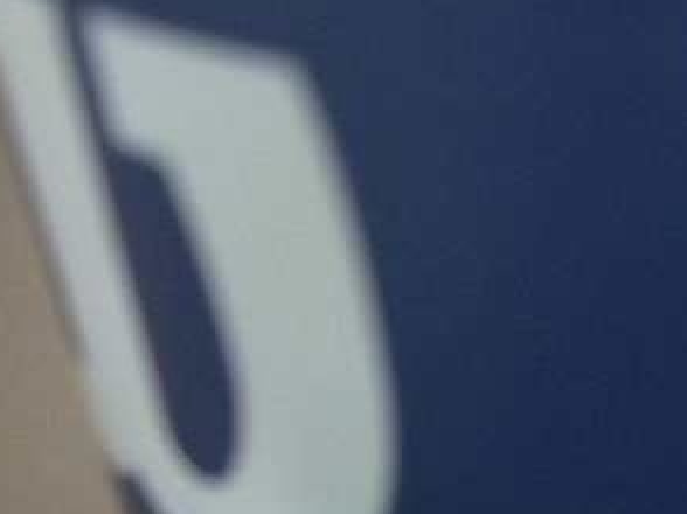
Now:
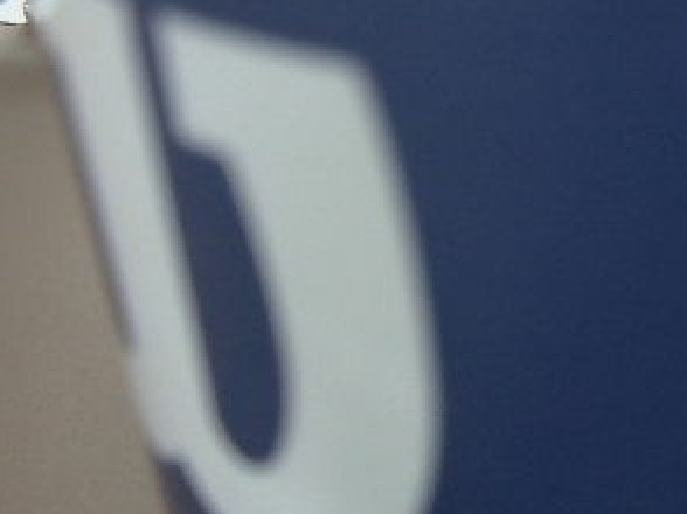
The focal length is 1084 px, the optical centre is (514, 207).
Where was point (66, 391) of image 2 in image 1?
[55, 394]
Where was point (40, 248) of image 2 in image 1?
[33, 250]
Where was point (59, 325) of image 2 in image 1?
[50, 328]
